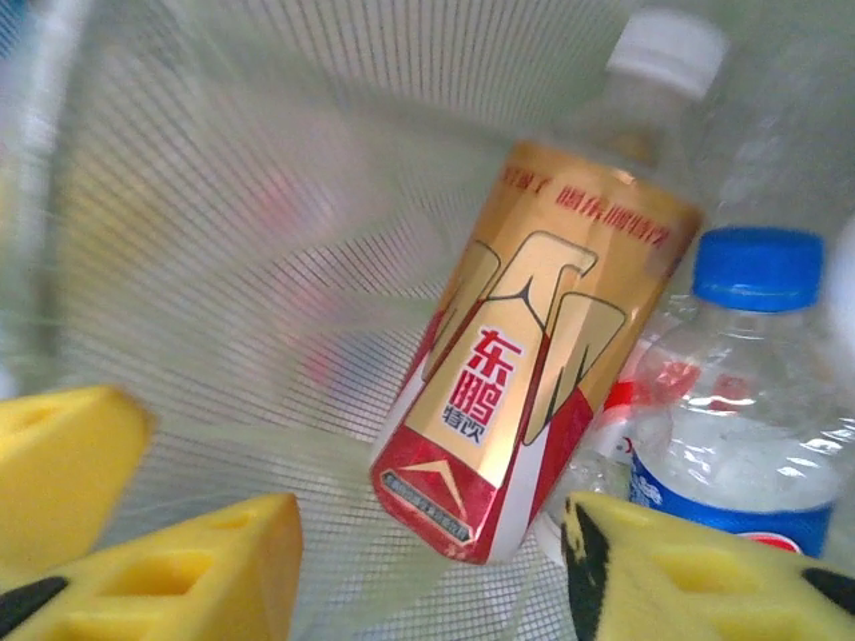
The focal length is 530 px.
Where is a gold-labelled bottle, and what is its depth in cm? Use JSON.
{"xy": [528, 347], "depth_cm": 16.1}
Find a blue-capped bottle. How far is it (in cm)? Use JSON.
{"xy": [748, 402], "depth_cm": 14.6}
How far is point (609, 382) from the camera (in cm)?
16.8
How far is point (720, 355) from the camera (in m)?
0.15
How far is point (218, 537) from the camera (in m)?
0.07
